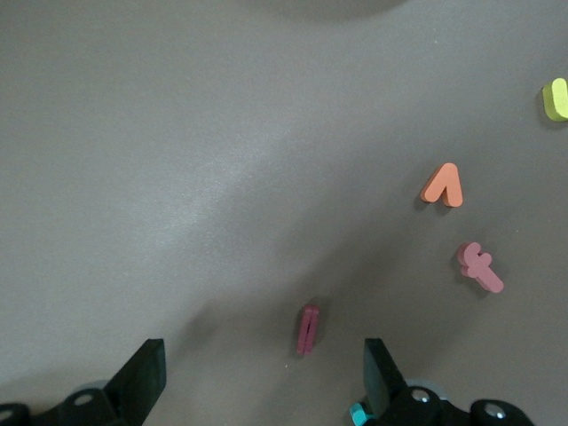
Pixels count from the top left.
The point at (238, 256) is how far from the point at (253, 176), in inches? Format: JSON

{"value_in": 1.9}

What's the z-distance of the point at (238, 256) from the camera, in inches? Format: JSON

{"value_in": 7.9}

How far back from the lens is the point at (486, 225), in inches? Format: JSON

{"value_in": 8.1}

Estimate depth: the point at (253, 176). (in inches) Format: JSON

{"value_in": 7.9}

